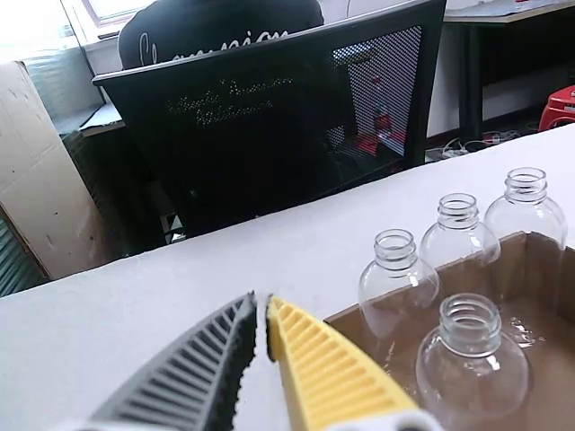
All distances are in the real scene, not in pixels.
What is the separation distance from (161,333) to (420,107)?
58.2 centimetres

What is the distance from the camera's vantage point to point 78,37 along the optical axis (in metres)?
2.426

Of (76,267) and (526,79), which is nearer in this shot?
(76,267)

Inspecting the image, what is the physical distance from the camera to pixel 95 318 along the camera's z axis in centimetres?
42.2

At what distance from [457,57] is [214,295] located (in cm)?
242.6

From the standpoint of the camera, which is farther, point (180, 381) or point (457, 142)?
point (457, 142)

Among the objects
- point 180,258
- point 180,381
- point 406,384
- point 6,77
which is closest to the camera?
point 180,381

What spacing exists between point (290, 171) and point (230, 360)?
25.95 inches

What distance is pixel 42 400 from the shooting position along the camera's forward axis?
0.333 meters

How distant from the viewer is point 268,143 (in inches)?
27.48

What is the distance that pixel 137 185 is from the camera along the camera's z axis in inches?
87.62

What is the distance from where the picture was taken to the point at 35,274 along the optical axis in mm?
1259

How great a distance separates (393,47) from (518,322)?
49.4cm

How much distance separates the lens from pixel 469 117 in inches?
95.80

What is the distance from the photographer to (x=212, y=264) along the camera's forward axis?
0.461 metres

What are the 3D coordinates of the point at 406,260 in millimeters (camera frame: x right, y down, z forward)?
(67, 26, 232)

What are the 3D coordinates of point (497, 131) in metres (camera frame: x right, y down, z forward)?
(1.287, -0.523, 2.518)

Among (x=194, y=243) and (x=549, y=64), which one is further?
(x=549, y=64)

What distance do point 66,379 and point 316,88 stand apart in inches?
20.34

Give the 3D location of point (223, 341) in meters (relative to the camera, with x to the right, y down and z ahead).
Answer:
(-0.017, 0.032, 0.103)

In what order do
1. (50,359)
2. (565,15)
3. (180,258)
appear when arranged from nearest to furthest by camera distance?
(50,359) → (180,258) → (565,15)

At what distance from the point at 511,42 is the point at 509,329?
8.063 ft

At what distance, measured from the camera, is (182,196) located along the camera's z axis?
73.1 centimetres
